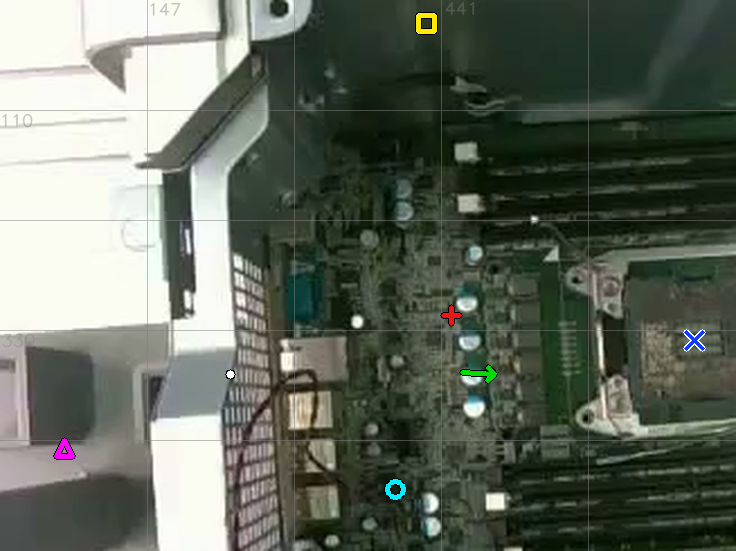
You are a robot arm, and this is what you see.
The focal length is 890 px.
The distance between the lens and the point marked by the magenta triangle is 383 millimeters.
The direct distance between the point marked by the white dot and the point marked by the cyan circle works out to 150 millimeters.
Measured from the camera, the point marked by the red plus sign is 358 millimeters away.
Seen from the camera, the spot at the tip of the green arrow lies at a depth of 352 millimeters.
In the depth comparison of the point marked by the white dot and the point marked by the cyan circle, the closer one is the point marked by the white dot.
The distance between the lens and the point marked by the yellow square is 256 millimeters.
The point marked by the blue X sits 342 millimeters from the camera.
